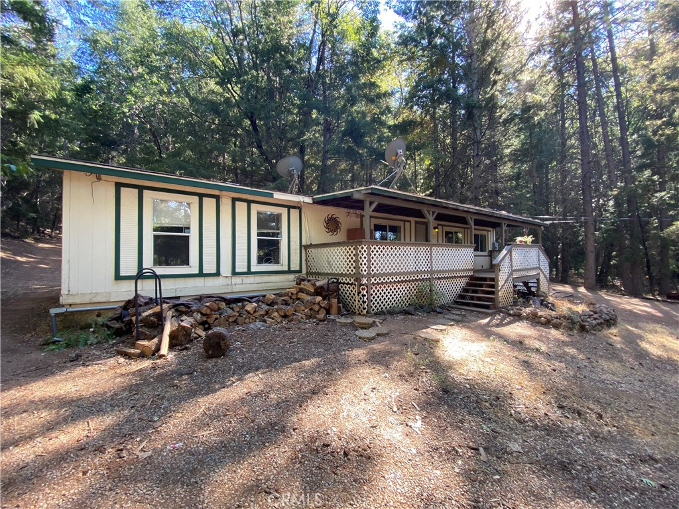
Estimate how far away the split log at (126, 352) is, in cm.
429.3
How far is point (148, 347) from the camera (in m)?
4.332
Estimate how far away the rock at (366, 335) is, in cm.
556.6
